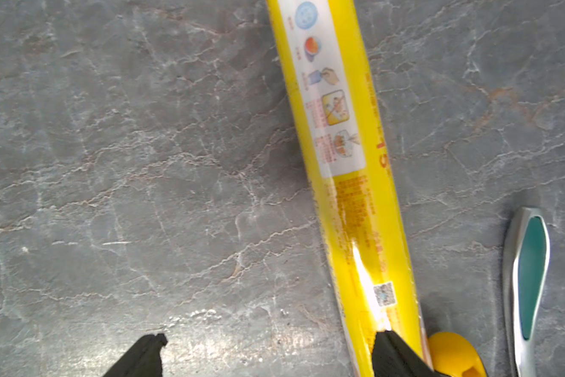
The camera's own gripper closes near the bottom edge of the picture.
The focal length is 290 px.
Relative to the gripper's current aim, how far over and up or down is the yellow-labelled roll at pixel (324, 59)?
2.4cm right, 8.1cm up
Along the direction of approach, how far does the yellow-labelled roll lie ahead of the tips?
7.4cm
